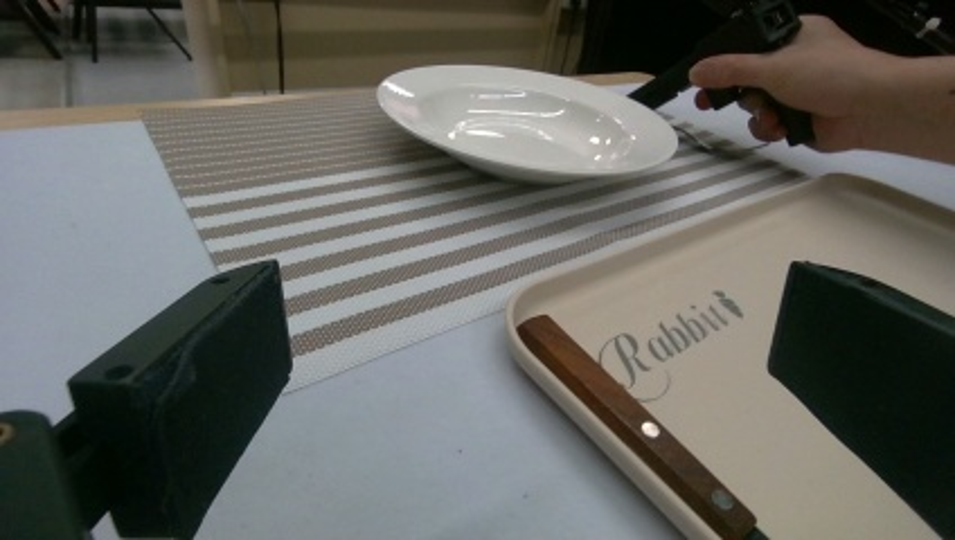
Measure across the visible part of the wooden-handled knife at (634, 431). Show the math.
Actual size ≈ 1.3 cm
Opposite edges: (624, 442), (650, 416)
Size in the image = √((650 − 624)² + (442 − 416)²) = 37 px
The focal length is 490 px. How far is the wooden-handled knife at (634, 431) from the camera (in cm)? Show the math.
Depth = focal length × actual size ÷ size in the image = 490 × 1.3 ÷ 37 = 17.2 cm
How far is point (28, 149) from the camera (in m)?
0.279
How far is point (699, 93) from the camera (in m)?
0.428
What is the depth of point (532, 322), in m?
0.193
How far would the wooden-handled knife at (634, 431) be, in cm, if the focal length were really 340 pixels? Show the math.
Depth = focal length × actual size ÷ size in the image = 340 × 1.3 ÷ 37 = 11.9 cm
